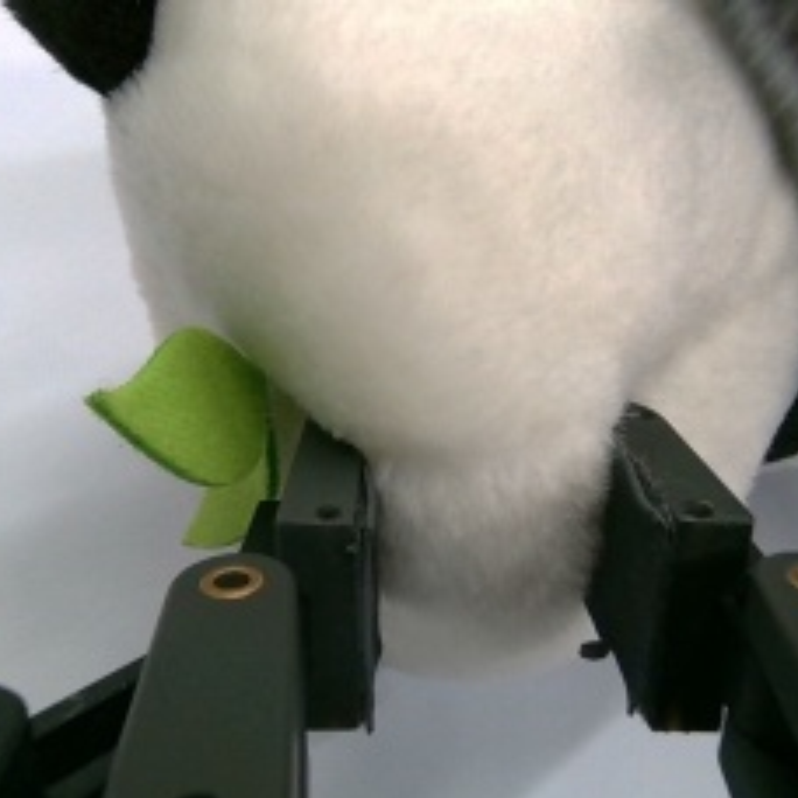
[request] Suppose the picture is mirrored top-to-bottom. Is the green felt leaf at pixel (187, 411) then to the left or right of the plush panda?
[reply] Left.
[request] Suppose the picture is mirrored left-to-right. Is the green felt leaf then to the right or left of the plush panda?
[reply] Right.
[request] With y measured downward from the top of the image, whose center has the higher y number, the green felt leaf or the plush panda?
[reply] The green felt leaf.
